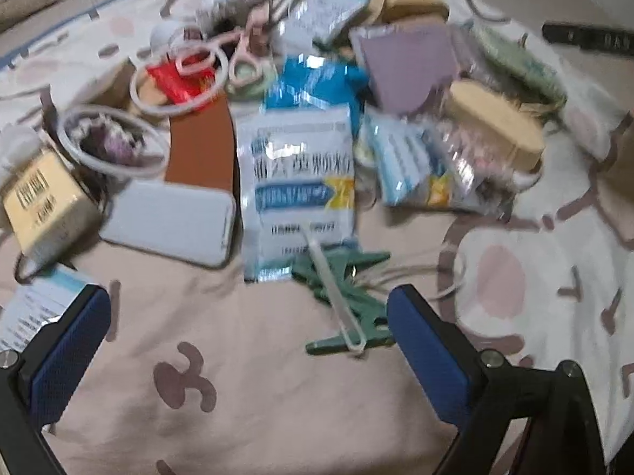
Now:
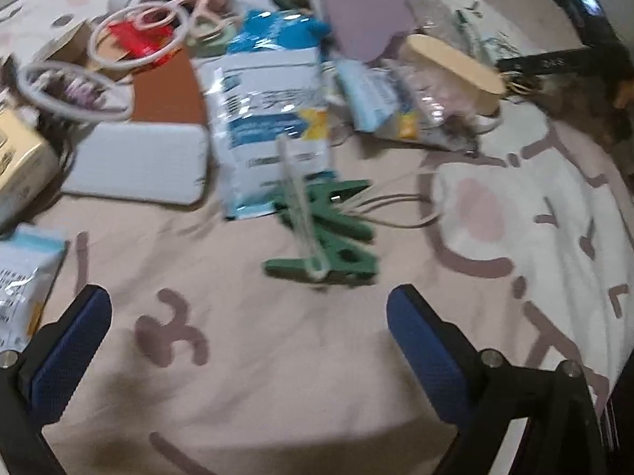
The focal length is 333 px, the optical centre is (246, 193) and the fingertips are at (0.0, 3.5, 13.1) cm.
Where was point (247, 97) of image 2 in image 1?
[277, 161]
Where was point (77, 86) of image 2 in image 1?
[116, 137]
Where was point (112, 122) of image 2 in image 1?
[147, 179]
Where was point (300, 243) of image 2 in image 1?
[314, 311]
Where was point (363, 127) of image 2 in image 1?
[389, 197]
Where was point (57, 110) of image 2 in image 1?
[94, 166]
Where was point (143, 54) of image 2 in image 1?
[183, 99]
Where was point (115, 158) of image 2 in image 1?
[148, 215]
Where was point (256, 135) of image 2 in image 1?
[282, 201]
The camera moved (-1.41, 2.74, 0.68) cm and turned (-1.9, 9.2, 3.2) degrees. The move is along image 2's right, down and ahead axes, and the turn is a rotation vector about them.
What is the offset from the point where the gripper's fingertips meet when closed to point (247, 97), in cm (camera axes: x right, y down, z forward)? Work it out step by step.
Same point in image 1: (277, 161)
Lens distortion: small
With the camera's turn undone = (277, 161) rotated by (1.9, -9.2, -3.2) degrees = (221, 150)
Parallax in y = 150 - 97 = 53 px
Pixels from centre = 150 - 193 = -43 px
Depth = (focal length * move down - pixels from centre * move ahead) / parallax = (333 * 2.74 - (-43) * 0.68) / 53 = (912.42 - (-29.24)) / 53 = 941.66 / 53 = 17.8 cm
Right of the camera: about 0.1 cm
Down from the camera: about -5.3 cm
Offset = (right, down, depth) - fingertips = (0.1, -5.3, 17.8) - (0.0, 3.5, 13.1) = (0.1, -8.8, 4.7) cm
Between the fingers? no
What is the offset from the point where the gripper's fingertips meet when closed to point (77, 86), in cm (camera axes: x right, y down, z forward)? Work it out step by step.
Same point in image 1: (116, 137)
Lens distortion: too large to triangulate
Estimated depth: about 17.4 cm
Right of the camera: about -10.2 cm
Down from the camera: about -6.5 cm
Offset = (right, down, depth) - fingertips = (-10.2, -6.5, 17.4) - (0.0, 3.5, 13.1) = (-10.2, -10.0, 4.3) cm
Between the fingers? no
